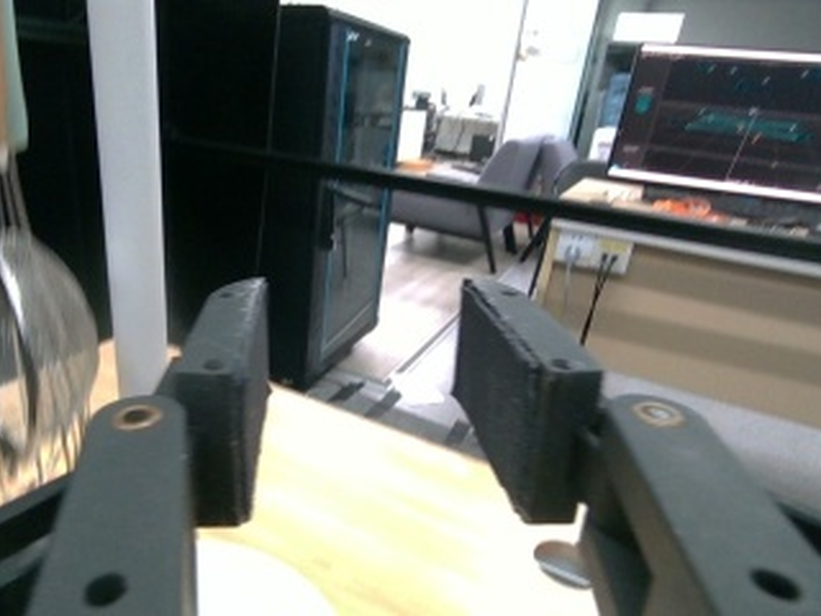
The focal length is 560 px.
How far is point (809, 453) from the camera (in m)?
1.149
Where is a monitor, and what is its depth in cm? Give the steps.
Position in the image: (747, 121)
Edge pixels: (741, 193), (749, 49)
Size in the image = sqrt((749 - 741)**2 + (193 - 49)**2) = 144 px
Actual size ~ 34.9 cm
Distance = focal length * actual size / size in the image = 560 * 34.9 / 144 = 135.7 cm
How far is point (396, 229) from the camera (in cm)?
389.5
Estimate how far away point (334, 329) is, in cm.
202.5
